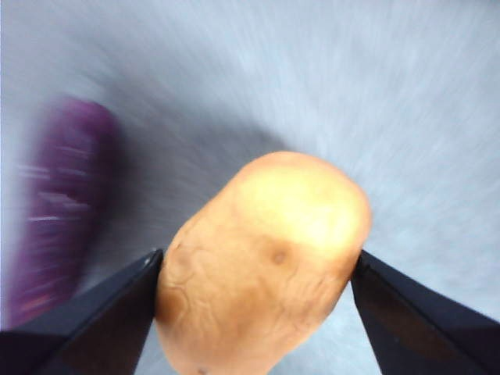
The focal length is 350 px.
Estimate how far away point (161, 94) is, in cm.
20.5
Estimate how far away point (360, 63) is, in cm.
19.4
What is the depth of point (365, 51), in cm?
19.4
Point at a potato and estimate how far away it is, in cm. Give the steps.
Location: (258, 267)
Edges: (168, 358), (348, 178)
Size in pixels = √((348 − 168)² + (358 − 178)²) = 255 px
True size ≈ 8.5 cm
Distance from the camera = focal length × true size ÷ size in pixels = 350 × 8.5 ÷ 255 = 11.7 cm
